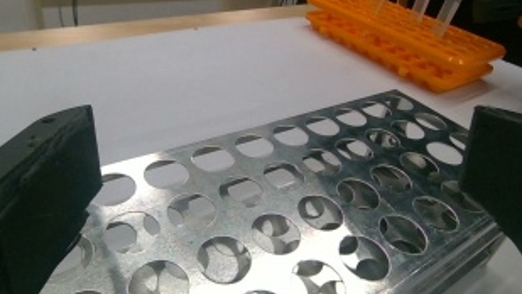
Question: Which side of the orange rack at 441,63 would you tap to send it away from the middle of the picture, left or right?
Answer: Left

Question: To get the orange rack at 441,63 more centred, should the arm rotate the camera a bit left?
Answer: No

